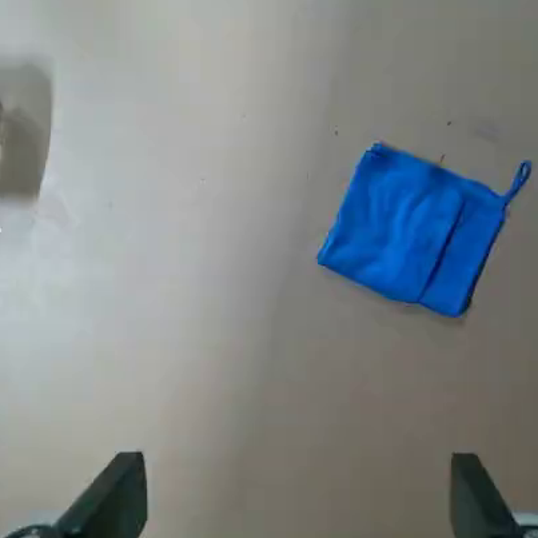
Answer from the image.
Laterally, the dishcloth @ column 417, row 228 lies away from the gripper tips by 0.102 m right.
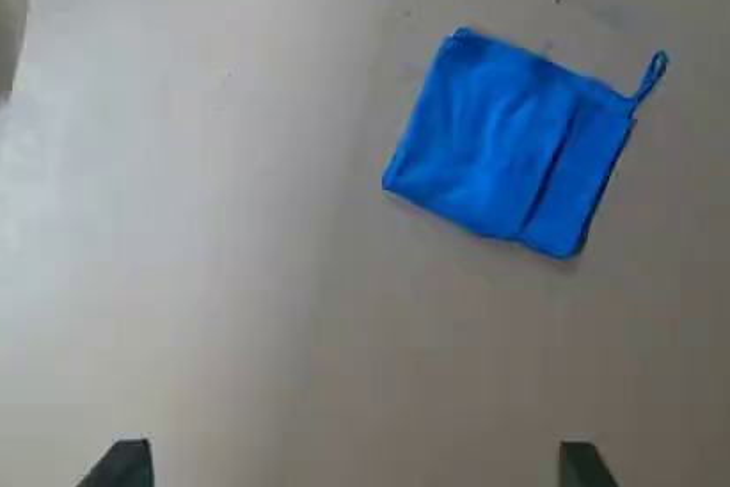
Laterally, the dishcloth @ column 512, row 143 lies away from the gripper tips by 0.100 m right.
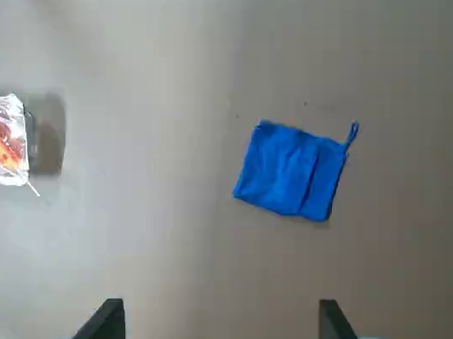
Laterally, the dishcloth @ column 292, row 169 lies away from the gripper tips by 0.096 m right.
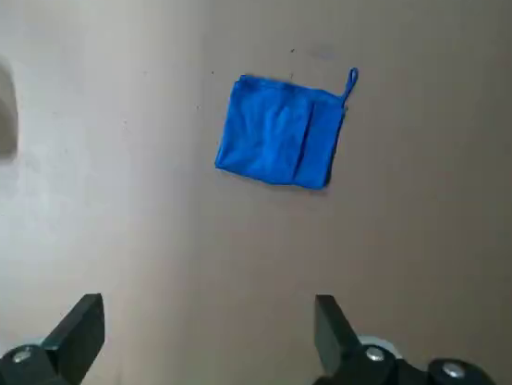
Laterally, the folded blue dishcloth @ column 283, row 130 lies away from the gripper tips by 0.085 m right.
